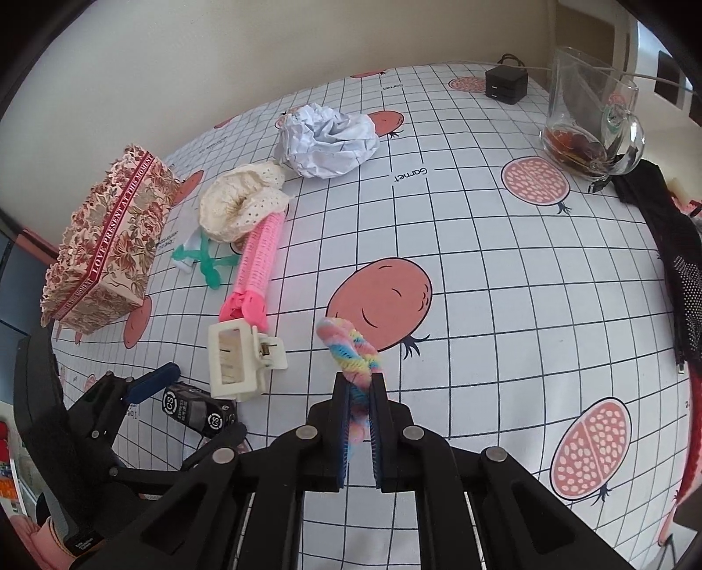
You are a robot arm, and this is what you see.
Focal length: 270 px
Compute the depth of pixel x=169, y=190 in camera coordinates. [inches]
Answer: 13 in.
How far is pixel x=446, y=375 from where the picture was taken? [inches]
Answer: 6 in.
what is distance between pixel x=556, y=198 and pixel x=437, y=331
[inches]
Answer: 6 in.
